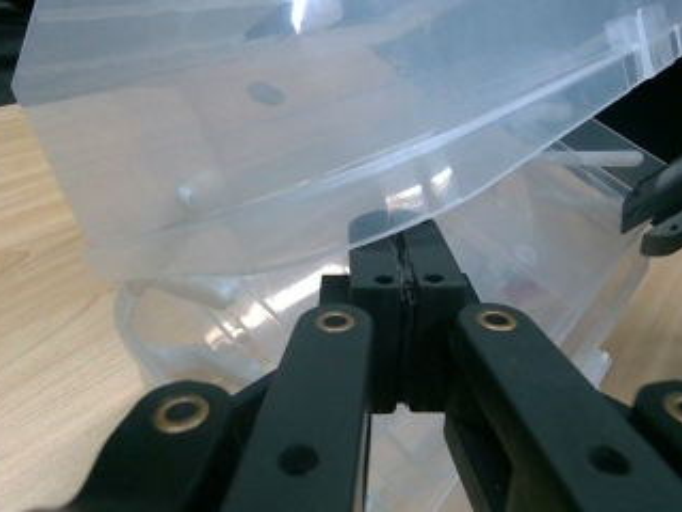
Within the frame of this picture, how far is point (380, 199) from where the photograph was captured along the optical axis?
0.102 m

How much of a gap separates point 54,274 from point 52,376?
81 millimetres

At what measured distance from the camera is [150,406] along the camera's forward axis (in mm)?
61

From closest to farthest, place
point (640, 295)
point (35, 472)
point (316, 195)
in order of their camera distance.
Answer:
1. point (316, 195)
2. point (35, 472)
3. point (640, 295)

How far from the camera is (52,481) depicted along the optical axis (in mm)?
249

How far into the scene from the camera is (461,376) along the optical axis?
7.6 centimetres

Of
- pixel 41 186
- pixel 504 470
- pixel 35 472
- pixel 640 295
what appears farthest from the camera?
pixel 640 295

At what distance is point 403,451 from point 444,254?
241mm

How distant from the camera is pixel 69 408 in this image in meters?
0.274

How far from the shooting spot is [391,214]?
0.102 meters

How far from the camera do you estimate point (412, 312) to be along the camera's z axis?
0.085 m

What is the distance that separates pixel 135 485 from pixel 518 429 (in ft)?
0.141

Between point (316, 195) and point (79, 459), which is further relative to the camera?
point (79, 459)

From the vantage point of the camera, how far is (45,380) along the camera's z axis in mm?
282

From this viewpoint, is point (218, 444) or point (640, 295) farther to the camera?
point (640, 295)

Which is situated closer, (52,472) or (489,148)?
(489,148)

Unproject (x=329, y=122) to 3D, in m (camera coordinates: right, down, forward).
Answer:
(-0.003, -0.030, 0.105)

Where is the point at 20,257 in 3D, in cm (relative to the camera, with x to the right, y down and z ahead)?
(-22.9, 0.1, 33.5)

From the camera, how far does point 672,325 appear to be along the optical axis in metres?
0.430

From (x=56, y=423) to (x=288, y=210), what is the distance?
0.247 meters

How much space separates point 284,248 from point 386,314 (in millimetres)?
31

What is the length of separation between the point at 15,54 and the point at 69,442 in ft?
5.887

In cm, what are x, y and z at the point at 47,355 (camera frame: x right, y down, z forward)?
(-18.3, 6.2, 29.3)
